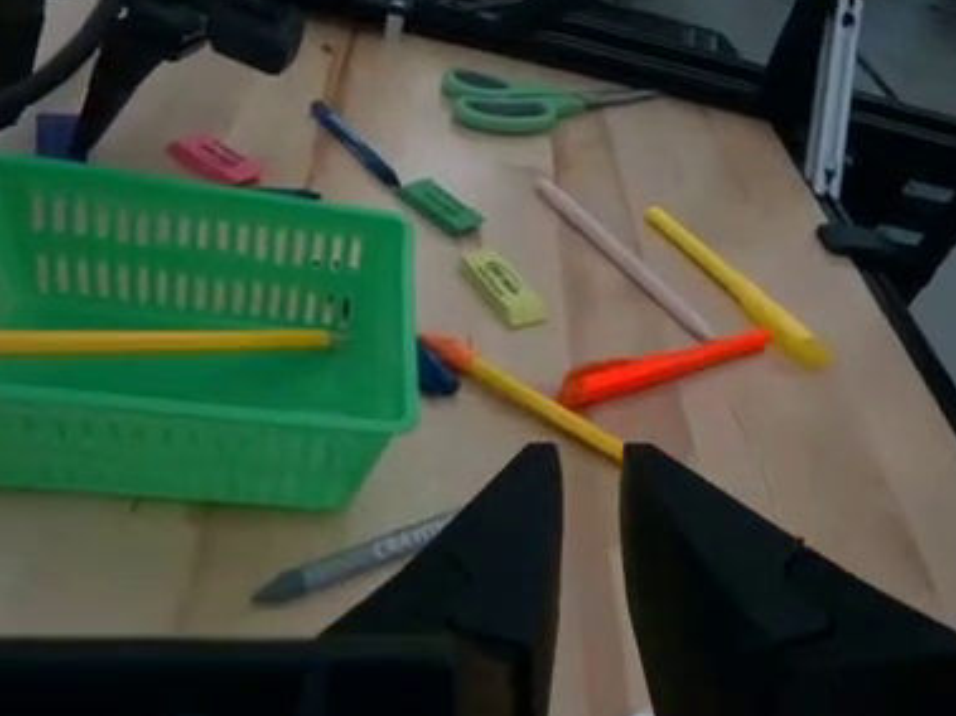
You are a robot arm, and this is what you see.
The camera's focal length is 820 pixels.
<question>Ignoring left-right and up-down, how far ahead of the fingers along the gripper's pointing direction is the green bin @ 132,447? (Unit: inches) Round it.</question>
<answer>4</answer>
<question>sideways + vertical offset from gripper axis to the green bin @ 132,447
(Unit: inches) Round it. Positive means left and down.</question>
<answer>[+5, +2]</answer>
